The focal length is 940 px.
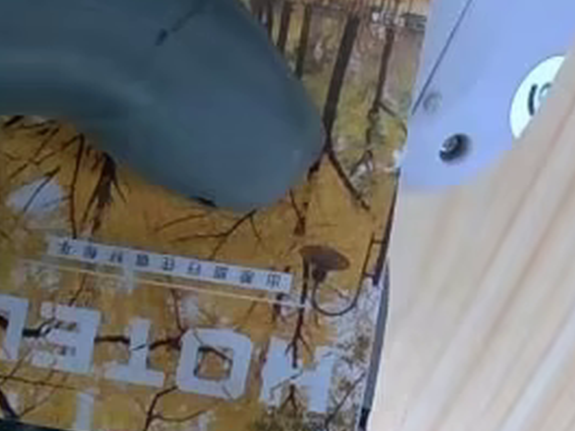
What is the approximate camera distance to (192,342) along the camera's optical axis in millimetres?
121

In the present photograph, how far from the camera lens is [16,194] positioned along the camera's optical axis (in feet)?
0.404

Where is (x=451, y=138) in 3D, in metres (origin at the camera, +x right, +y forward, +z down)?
(0.027, 0.156, -0.012)

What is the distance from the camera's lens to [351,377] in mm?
121

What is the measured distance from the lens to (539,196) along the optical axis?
0.182 meters

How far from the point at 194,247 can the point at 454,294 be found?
0.078 meters

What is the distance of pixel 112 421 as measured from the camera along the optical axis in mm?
120

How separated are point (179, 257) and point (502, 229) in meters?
0.082

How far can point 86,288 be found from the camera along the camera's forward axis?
0.399ft

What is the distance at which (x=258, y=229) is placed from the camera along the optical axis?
123 millimetres

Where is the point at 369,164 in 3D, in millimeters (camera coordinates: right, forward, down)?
(11, 125, -6)

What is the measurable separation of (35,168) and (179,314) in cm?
2.7

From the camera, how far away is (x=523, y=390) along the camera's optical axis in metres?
0.196

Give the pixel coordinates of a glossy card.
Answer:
(201,240)

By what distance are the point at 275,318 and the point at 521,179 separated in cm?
7.7
